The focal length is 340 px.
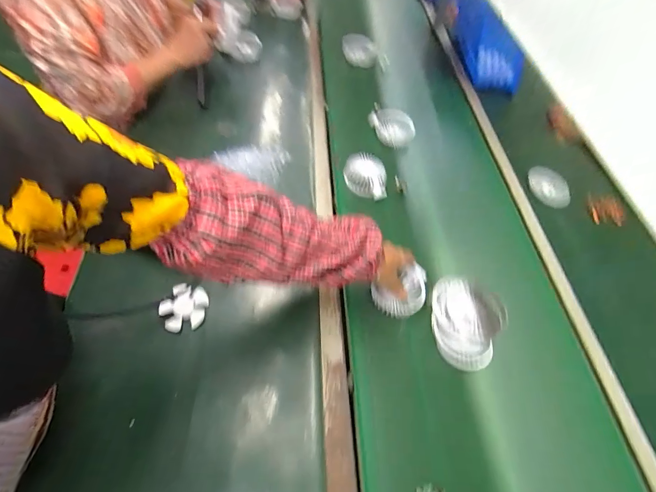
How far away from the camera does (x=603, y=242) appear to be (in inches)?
26.84

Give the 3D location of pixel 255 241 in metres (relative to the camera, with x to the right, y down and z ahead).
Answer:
(-0.074, -0.005, 0.348)

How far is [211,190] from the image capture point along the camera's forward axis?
29.9cm

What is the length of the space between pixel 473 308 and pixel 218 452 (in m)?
0.405

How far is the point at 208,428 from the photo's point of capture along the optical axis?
1.560 feet

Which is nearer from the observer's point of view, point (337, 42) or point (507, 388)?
point (507, 388)

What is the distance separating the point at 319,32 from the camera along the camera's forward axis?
1018 millimetres

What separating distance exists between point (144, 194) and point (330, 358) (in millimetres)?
366

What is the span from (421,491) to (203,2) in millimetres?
1063

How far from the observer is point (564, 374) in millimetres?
736

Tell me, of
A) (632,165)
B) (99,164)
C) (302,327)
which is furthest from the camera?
(632,165)

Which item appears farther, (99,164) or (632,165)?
(632,165)

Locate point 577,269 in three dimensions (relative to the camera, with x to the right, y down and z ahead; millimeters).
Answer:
(524, 49, 714)

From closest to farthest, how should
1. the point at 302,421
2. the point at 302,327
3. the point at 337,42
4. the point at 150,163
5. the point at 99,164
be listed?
the point at 99,164 < the point at 150,163 < the point at 302,421 < the point at 302,327 < the point at 337,42

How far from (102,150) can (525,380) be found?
905 millimetres

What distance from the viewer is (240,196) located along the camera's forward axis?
325mm

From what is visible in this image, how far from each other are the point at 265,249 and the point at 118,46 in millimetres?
668

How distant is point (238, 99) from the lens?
2.807ft

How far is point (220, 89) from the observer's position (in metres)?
0.873

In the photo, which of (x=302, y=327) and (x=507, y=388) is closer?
(x=302, y=327)

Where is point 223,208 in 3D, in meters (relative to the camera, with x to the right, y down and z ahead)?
(-0.094, -0.034, 0.306)

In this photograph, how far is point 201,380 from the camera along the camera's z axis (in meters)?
0.502

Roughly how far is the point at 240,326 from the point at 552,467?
2.457 ft
